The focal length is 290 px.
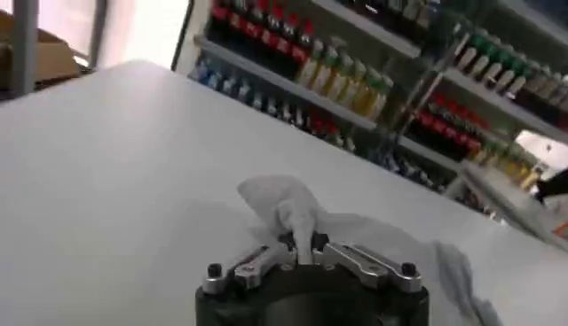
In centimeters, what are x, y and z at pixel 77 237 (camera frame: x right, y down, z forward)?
(-14.6, 5.0, 20.4)

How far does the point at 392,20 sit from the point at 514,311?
1187 millimetres

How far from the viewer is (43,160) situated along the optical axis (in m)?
0.24

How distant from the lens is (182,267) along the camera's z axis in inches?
8.81

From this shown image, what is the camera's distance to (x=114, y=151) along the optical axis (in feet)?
0.97

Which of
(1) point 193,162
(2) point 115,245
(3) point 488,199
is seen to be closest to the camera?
(2) point 115,245

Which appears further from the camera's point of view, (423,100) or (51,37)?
(51,37)

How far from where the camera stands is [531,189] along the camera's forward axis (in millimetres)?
1522

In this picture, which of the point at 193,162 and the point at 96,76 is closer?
the point at 193,162

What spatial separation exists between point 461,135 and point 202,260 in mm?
1526

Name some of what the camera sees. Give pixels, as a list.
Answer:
- cloth (286, 203)

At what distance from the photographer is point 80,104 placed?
334 mm

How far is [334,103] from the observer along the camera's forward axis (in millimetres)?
1323

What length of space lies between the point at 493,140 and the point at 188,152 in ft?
5.25

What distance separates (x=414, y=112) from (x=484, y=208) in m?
0.82

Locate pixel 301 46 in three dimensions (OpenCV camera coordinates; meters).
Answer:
(0.069, -0.511, 1.241)

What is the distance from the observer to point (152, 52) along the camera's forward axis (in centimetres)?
180.1

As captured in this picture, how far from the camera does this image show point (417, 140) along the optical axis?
1.41 m
